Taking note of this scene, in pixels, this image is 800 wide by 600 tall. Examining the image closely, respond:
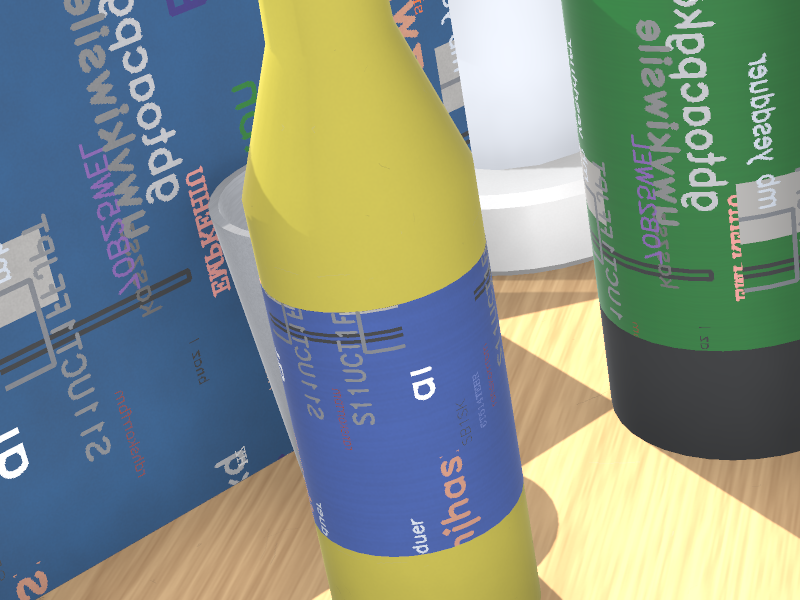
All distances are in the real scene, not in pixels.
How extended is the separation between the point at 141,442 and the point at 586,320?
0.587ft

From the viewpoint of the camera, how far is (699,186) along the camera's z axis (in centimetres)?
51.0

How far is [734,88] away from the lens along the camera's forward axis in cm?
49.4

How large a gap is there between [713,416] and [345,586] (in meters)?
0.14

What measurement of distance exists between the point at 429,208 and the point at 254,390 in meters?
0.17

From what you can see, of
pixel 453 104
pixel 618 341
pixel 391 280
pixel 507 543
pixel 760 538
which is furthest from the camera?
pixel 453 104

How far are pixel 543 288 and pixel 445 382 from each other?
9.10 inches

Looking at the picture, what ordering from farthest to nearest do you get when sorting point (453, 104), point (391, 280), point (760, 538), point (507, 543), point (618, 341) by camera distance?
point (453, 104)
point (618, 341)
point (760, 538)
point (507, 543)
point (391, 280)

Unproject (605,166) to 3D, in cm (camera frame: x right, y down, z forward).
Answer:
(6.2, -4.0, 52.9)

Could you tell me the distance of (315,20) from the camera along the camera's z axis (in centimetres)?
41.4

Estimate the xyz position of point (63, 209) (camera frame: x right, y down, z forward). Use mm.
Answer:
(-99, -27, 516)

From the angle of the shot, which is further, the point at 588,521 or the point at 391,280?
the point at 588,521

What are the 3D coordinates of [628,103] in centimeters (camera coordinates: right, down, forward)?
(6.6, -5.7, 50.8)

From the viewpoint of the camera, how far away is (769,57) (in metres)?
0.49

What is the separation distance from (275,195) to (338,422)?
6.3cm

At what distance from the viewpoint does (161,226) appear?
0.54m

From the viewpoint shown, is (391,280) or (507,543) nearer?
(391,280)

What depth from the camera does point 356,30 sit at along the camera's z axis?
41.7cm

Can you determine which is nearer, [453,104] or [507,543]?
[507,543]

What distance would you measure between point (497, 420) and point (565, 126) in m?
0.24

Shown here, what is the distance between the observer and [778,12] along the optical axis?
0.48 metres

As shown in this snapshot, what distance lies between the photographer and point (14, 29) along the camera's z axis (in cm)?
49.0

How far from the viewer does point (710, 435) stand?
1.809 feet
